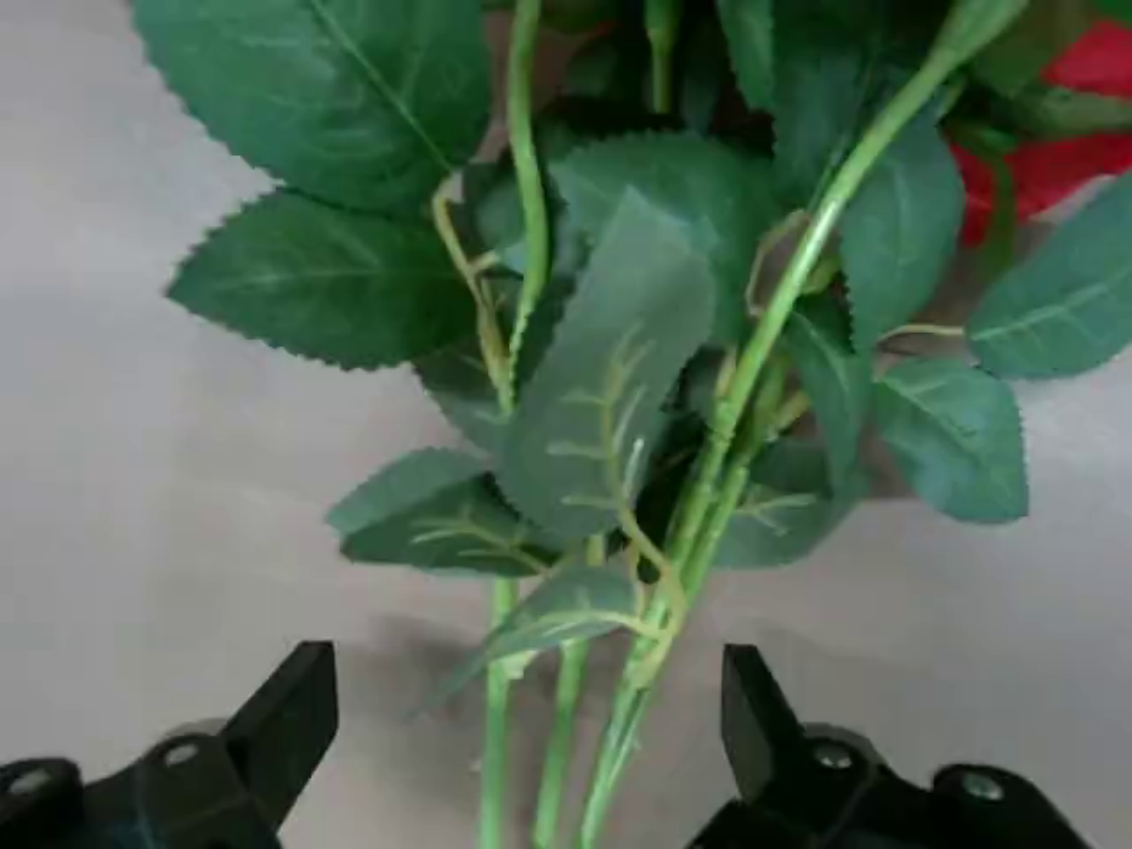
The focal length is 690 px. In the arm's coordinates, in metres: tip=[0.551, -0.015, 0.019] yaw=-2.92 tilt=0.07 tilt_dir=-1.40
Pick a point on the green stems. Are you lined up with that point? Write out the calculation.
Green stems: pixel (563, 733)
Spot straight below the gripper: (532, 656)
Error right in the picture ≈ 0.007 m
Error up in the picture ≈ -0.025 m
Picture right, in the arm's axes = (cos(yaw), sin(yaw)) = (cos(-2.92), sin(-2.92)) = (-0.976, -0.220)
Picture up, in the arm's axes = (-sin(yaw), cos(yaw)) = (0.220, -0.976)
Move = error right · picture right + error up · picture up = 0.007 · (-0.976, -0.220) + (-0.025) · (0.220, -0.976) = (-0.012, 0.023) m
New position = tip + move = (0.551, -0.015) + (-0.012, 0.023) = (0.539, 0.008) m
Distance to move = √((-0.012)² + 0.023²) = 0.026 m
Lined up (within 0.02 m)? 0.026 ≥ 0.02, so no
